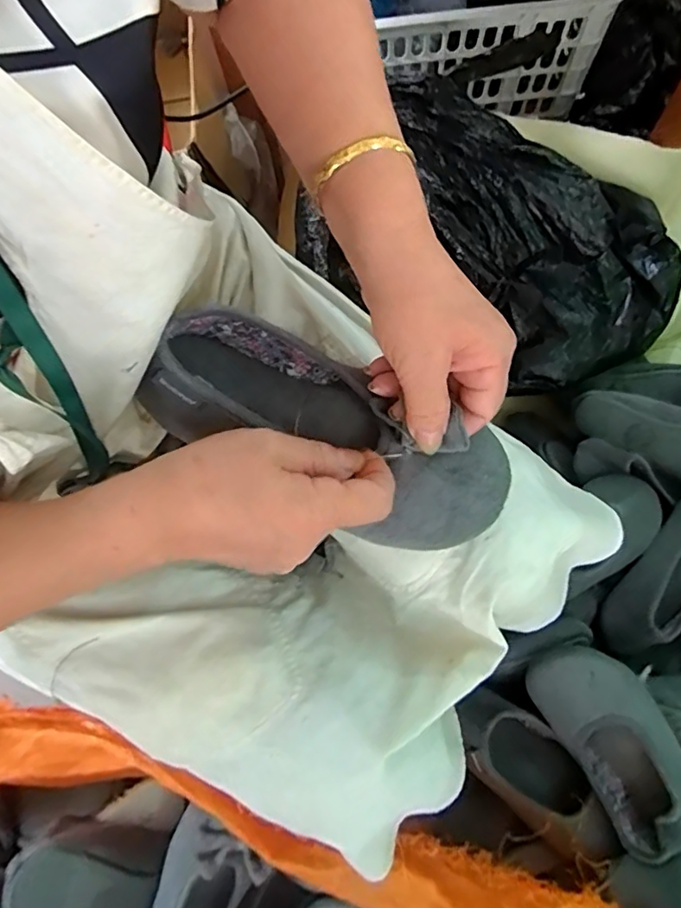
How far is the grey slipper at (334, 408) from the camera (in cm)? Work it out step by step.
Opposite edges: (152, 356), (498, 514)
Physical span across the line of sight ~ 22.6 cm
Apparent span = sqrt((498 - 152)**2 + (514 - 356)**2) = 380 px
Focal length ~ 540 px
Depth = focal length * physical span / apparent span = 540 * 22.6 / 380 = 32.1 cm
